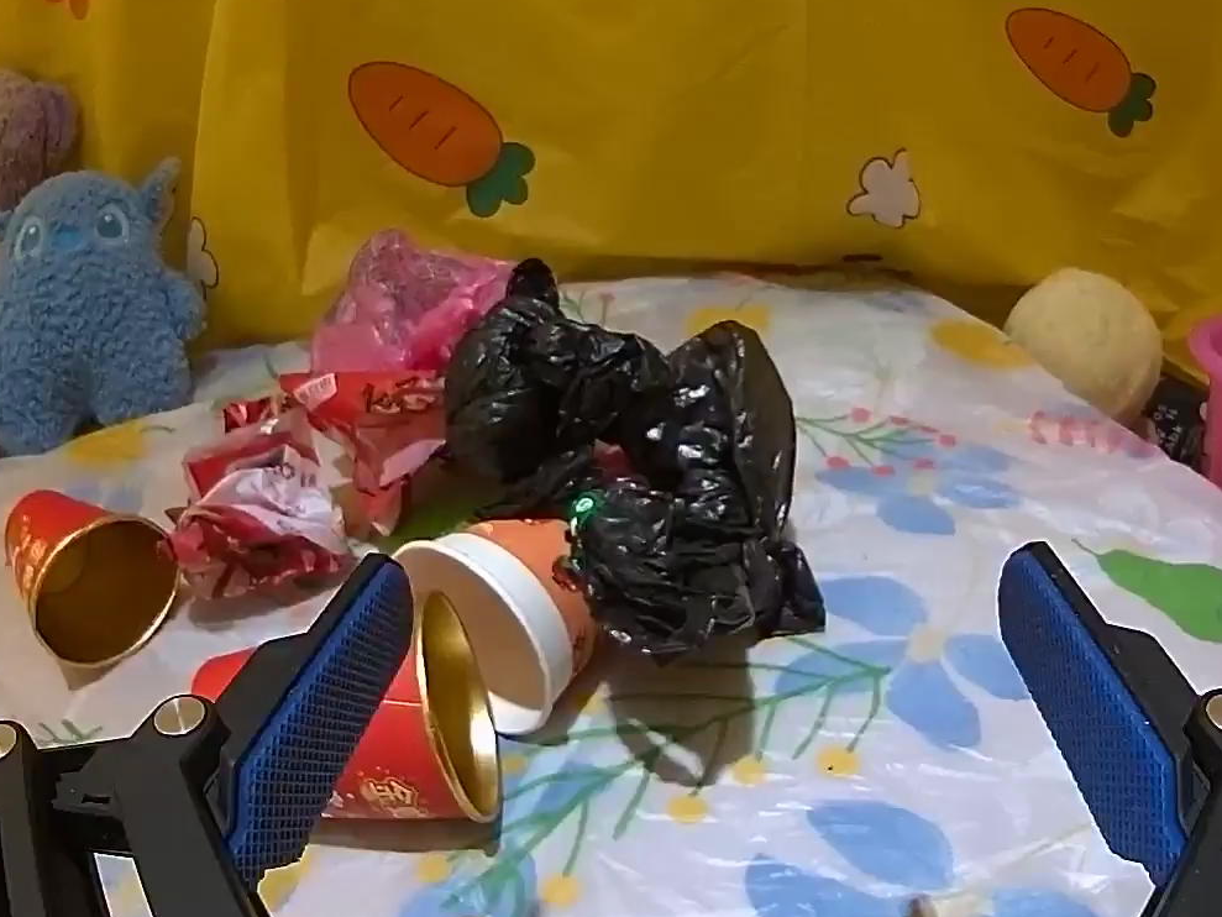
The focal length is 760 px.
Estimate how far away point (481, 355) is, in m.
0.263
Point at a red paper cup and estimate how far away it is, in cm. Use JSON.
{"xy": [423, 758], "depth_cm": 16.6}
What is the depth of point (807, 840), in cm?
19.3
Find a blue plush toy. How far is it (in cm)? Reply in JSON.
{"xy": [80, 329], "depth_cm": 37.5}
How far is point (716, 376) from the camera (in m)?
0.303
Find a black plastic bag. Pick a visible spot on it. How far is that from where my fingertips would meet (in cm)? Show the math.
Where the fingertips would meet: at (704, 551), depth: about 13.1 cm
Black plastic bag: at (685, 557), depth: about 22.9 cm
Ahead = object depth - fingertip depth = 22.9 - 13.1 = 9.8 cm
Right of the fingertips: about -0.6 cm
Down from the fingertips: about 2.8 cm
Distance = sqrt(ahead^2 + right^2 + down^2) = sqrt(9.8^2 + (-0.6)^2 + 2.8^2) = 10.2 cm
